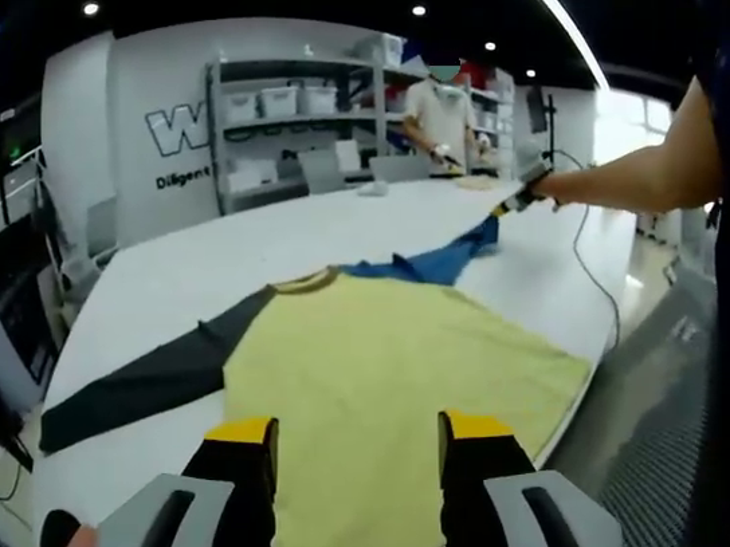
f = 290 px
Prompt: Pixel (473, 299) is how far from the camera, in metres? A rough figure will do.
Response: ~0.41 metres

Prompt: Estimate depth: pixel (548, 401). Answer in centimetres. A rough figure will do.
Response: ~22 centimetres

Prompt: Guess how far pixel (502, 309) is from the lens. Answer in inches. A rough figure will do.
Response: ~15 inches

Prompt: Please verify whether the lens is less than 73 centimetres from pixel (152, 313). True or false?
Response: True

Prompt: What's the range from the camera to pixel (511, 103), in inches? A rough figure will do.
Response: ~152 inches

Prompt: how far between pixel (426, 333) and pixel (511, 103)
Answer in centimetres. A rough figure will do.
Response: ~529 centimetres

